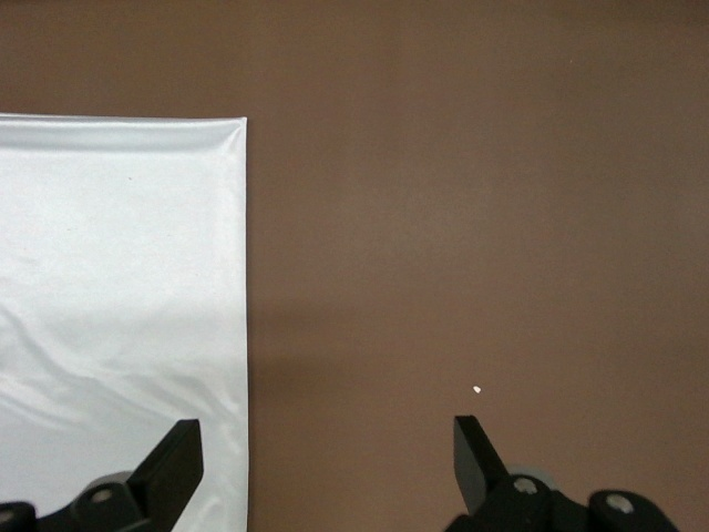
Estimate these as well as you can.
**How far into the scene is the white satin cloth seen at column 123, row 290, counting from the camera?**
0.549 m

